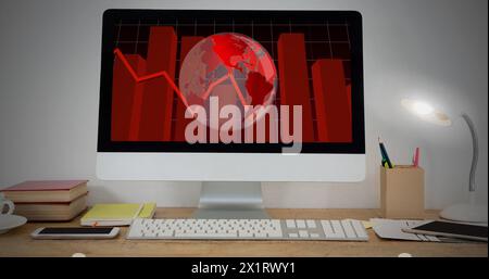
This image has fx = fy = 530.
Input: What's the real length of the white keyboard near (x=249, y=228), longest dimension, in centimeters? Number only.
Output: 42.8
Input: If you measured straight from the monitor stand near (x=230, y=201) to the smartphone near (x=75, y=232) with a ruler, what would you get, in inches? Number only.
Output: 12.6
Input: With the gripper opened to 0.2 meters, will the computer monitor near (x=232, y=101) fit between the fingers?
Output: no
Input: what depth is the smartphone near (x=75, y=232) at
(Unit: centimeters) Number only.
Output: 97.6
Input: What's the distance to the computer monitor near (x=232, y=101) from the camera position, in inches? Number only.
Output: 42.1
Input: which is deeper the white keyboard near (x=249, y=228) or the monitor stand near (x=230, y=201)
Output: monitor stand
